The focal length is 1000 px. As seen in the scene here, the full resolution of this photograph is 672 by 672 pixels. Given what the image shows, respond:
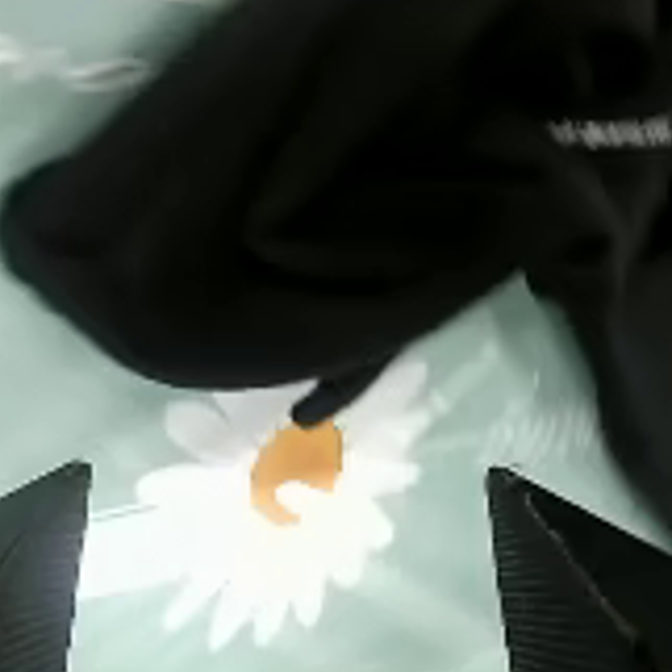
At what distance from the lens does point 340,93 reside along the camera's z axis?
28.0cm

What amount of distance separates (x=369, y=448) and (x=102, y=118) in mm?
150

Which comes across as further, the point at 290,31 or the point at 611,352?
the point at 611,352

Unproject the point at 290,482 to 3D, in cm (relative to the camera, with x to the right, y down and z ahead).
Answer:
(-1.4, 4.6, 31.6)

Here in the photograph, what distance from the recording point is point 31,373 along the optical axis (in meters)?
0.24

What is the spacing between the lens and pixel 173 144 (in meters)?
0.25

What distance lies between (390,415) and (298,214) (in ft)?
0.29

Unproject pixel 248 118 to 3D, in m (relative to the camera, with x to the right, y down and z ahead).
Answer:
(-0.023, -0.057, 0.263)

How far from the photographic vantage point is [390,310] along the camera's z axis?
0.30 metres

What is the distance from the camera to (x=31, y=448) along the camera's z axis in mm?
248

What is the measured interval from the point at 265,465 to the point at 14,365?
0.09 metres

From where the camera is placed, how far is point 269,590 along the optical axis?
324 mm

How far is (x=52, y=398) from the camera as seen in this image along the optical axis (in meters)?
0.25

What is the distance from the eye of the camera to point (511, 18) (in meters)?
0.32

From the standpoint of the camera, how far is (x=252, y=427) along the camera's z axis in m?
0.30

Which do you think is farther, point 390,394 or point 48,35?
point 390,394

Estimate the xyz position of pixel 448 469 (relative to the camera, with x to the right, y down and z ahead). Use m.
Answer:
(0.042, 0.049, 0.372)

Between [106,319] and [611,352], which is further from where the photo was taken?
[611,352]

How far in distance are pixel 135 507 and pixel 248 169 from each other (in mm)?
98

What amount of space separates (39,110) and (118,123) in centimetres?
2.0

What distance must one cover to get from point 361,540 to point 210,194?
0.477 feet
